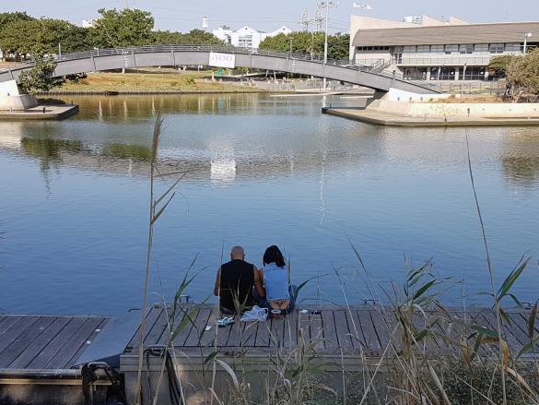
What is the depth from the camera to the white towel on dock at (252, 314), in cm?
602.7
